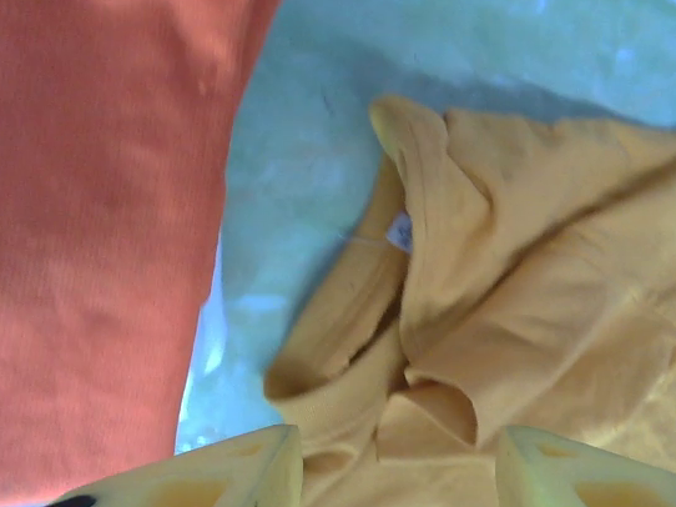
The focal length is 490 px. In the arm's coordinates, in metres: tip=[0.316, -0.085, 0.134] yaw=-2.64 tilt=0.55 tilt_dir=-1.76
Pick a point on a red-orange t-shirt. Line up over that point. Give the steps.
Red-orange t-shirt: at (107, 216)
Going straight down, the gripper lands at: (297, 308)
Error right in the picture ≈ -0.056 m
Error up in the picture ≈ 0.039 m
Picture right, in the arm's axes = (cos(yaw), sin(yaw)) = (cos(-2.64), sin(-2.64)) = (-0.877, -0.481)
Picture up, in the arm's axes = (-sin(yaw), cos(yaw)) = (0.481, -0.877)
Move = error right * picture right + error up * picture up = -0.056 * (-0.877, -0.481) + 0.039 * (0.481, -0.877) = (0.068, -0.007) m
Target = tip + move = (0.316, -0.085) + (0.068, -0.007) = (0.384, -0.092) m
Distance to move = sqrt(0.068^2 + (-0.007)^2) = 0.068 m
Already lined up (within 0.02 m)? 0.068 >= 0.02, so no
